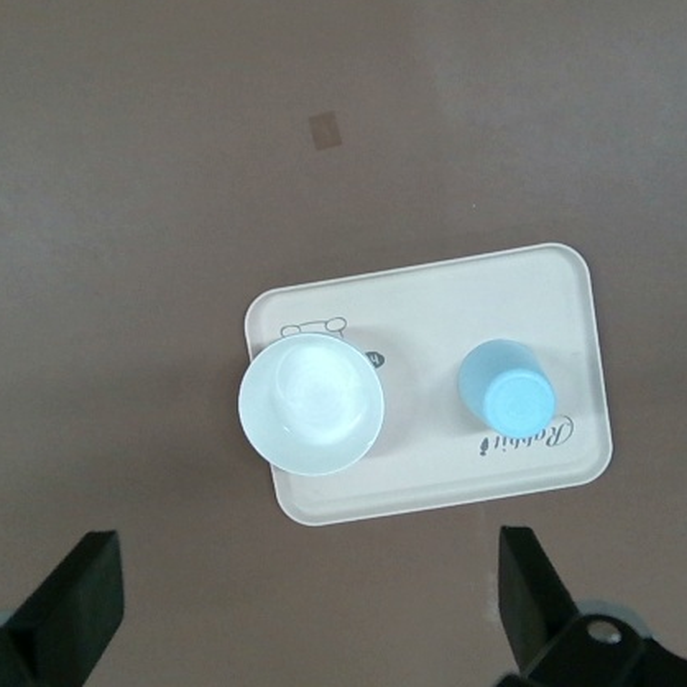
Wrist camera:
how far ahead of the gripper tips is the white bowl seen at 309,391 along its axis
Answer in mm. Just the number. 397
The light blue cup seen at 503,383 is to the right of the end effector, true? Yes
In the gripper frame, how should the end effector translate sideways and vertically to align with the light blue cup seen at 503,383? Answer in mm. 124 right, 30 down
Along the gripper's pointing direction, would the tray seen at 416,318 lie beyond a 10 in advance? Yes
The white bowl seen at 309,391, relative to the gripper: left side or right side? left
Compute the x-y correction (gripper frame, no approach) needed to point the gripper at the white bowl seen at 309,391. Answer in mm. 29 left, 54 down
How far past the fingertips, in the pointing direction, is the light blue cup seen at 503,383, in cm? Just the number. 31.8
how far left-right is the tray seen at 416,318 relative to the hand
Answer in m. 0.066 right
